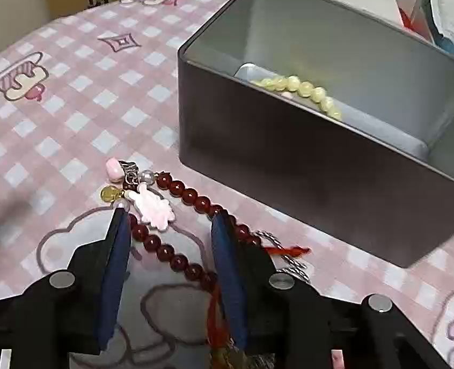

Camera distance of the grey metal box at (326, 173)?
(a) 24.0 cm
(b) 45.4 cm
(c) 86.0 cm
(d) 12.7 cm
d
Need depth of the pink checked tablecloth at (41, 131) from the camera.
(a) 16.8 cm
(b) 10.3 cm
a
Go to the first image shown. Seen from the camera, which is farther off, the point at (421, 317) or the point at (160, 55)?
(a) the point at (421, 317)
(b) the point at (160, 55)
b
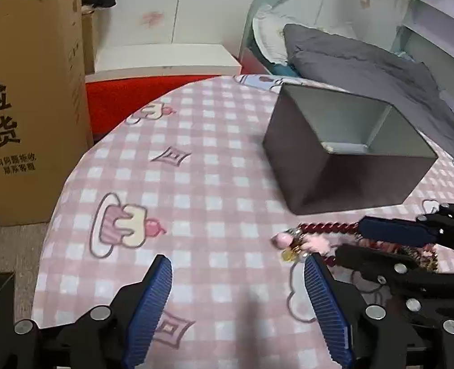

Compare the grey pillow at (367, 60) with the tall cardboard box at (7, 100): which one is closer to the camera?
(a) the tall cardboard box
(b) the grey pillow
a
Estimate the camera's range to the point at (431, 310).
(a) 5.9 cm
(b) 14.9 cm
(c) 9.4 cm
c
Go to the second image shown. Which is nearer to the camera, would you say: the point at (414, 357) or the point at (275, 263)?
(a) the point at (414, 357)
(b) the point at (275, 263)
a
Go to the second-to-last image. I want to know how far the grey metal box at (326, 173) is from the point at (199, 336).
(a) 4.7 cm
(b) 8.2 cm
b
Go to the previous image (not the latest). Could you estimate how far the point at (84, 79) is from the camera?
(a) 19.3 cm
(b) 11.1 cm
a
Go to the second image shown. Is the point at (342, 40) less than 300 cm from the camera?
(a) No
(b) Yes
b
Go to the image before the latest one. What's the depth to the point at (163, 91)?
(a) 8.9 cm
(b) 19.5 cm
b
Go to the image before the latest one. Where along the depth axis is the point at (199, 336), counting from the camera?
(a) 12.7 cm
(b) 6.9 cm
a
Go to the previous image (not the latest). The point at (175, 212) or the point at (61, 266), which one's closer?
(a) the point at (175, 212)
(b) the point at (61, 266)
b
